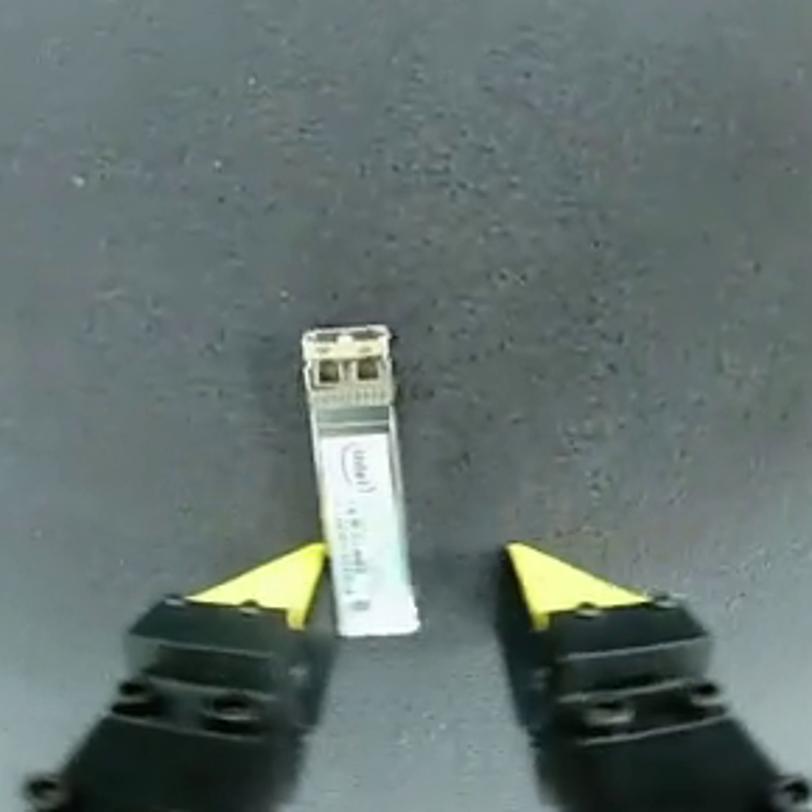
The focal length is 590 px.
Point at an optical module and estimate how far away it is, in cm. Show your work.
Pixel: (357, 499)
Opposite edges: (317, 486), (401, 477)
Apparent size = sqrt((401 - 317)^2 + (486 - 477)^2) = 84 px
Physical size: about 1.3 cm
Depth = focal length * physical size / apparent size = 590 * 1.3 / 84 = 9.1 cm
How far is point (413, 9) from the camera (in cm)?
9.6
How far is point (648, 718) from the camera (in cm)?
6.0
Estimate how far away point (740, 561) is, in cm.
9.9
